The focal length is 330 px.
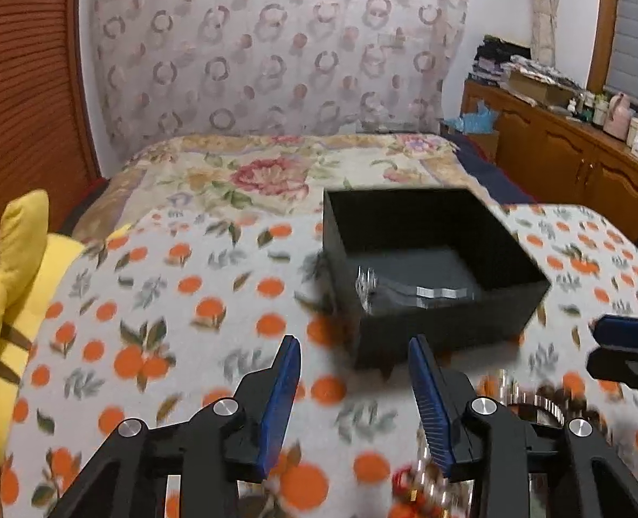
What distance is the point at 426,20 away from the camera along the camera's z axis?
1.57 metres

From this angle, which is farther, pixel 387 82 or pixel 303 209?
pixel 387 82

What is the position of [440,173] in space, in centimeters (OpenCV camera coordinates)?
(42.3, -30.3, 108.9)

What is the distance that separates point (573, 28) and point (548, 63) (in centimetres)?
32.8

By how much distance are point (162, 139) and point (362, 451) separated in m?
2.14

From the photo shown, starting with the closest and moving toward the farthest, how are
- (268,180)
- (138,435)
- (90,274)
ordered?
1. (138,435)
2. (90,274)
3. (268,180)

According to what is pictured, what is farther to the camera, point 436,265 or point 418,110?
point 418,110

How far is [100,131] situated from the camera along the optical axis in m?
1.66

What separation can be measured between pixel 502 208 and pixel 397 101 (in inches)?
72.62

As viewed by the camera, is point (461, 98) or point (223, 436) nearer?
point (223, 436)

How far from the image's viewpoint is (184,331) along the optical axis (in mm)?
216

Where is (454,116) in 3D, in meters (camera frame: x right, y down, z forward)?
(0.936, -1.014, 2.047)

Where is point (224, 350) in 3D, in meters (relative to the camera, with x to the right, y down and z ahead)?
(-0.063, 0.059, 0.205)

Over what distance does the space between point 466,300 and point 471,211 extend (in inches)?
4.98

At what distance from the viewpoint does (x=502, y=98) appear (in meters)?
1.58

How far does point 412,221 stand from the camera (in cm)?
27.5

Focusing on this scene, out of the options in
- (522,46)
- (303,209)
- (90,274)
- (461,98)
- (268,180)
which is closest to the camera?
(90,274)

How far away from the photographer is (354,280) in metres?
0.17

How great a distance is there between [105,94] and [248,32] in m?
0.95

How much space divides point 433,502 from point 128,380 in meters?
0.19

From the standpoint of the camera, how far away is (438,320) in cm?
17.1

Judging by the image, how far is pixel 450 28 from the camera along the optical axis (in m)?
1.61

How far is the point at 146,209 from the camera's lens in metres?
0.80
